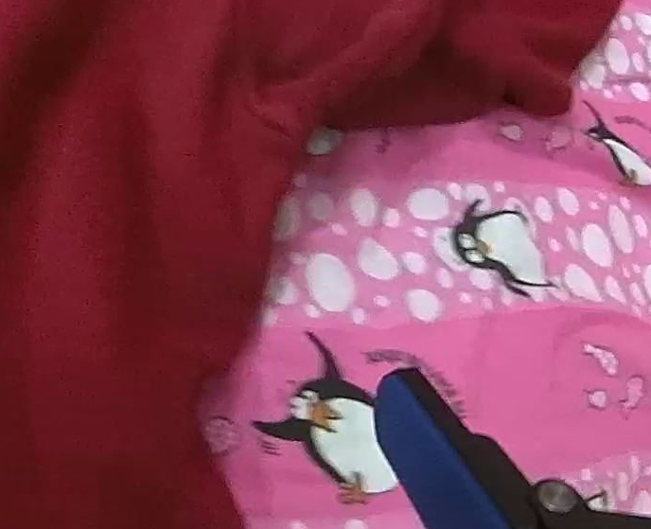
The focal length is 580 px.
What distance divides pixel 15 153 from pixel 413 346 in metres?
0.17

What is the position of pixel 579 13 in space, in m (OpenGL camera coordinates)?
(0.160, 0.134, -0.295)

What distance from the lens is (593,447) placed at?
0.22 metres

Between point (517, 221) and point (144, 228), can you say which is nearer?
point (144, 228)

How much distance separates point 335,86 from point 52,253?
0.392ft

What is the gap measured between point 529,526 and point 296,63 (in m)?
0.21

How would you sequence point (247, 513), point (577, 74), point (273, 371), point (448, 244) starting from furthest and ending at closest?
point (577, 74), point (448, 244), point (273, 371), point (247, 513)

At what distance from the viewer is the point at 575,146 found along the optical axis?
10.93 inches

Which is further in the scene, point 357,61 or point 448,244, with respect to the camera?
point 448,244

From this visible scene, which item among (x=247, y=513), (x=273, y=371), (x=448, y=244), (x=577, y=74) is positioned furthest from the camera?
(x=577, y=74)

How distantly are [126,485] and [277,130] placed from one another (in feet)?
0.44

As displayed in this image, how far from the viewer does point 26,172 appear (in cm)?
19.1

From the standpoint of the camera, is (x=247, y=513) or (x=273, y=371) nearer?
(x=247, y=513)

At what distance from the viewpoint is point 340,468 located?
193 mm

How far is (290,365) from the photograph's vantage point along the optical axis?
20.6 cm

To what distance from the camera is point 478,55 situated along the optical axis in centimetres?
24.6

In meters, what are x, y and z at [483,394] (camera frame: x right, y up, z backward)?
(0.062, -0.049, -0.212)

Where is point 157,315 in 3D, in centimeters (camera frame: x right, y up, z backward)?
(-5.6, -1.8, -18.9)

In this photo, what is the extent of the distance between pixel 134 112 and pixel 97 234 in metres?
0.05

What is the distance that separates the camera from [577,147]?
0.28m

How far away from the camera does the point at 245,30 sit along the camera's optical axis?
23.1 cm

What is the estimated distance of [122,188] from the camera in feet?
0.65

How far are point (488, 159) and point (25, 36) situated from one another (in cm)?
21.5
